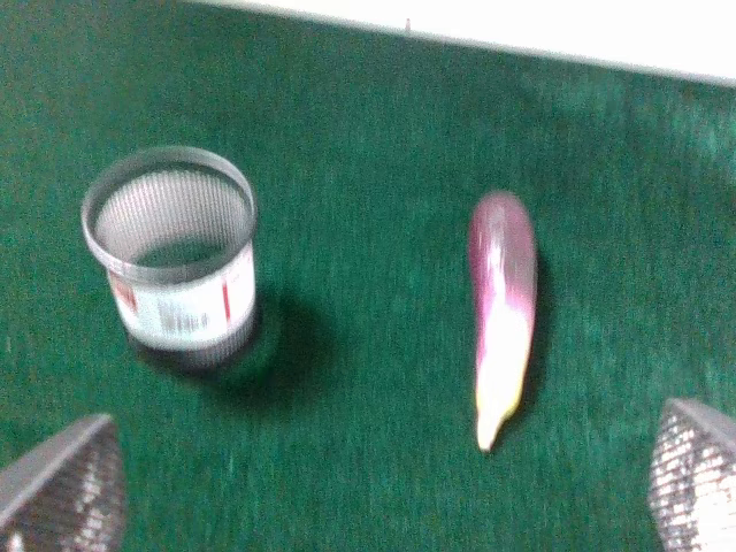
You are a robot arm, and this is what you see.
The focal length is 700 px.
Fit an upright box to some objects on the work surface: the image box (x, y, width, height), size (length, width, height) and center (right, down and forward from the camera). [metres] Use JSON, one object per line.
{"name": "black mesh cup", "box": [82, 146, 174, 224], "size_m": [0.088, 0.084, 0.098], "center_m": [-0.107, -0.005, 0.406]}
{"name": "purple eggplant", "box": [469, 191, 68, 260], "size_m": [0.167, 0.039, 0.044], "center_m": [0.085, 0.022, 0.443]}

